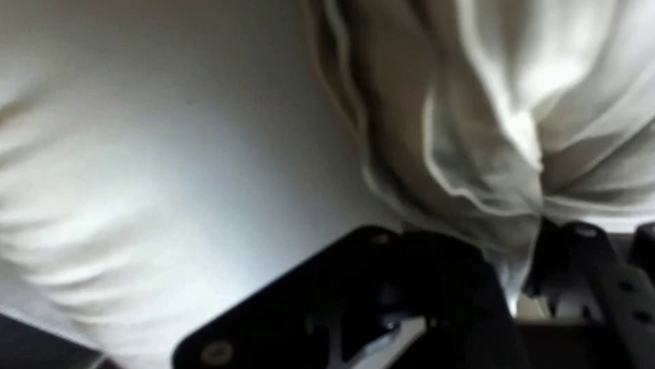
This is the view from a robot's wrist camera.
What depth does the camera see the surface at (x=423, y=188) at?
a. 14.2 centimetres
b. 132.1 centimetres
c. 62.8 centimetres
d. 29.9 centimetres
a
distance from camera to the surface at (x=482, y=359)?
a. 5.1 centimetres
b. 7.5 centimetres
c. 10.9 centimetres
b
Between the surface at (x=171, y=337) and the surface at (x=140, y=133), which is at greater depth?
a. the surface at (x=140, y=133)
b. the surface at (x=171, y=337)
b
Estimate how far the surface at (x=140, y=133) lies from the surface at (x=482, y=359) in the physical scene.
a. 15.3 centimetres
b. 5.8 centimetres
c. 9.4 centimetres
d. 3.6 centimetres
a
Does the camera see the surface at (x=633, y=273) at a greater distance than the surface at (x=230, y=297)?
a. Yes
b. No
b
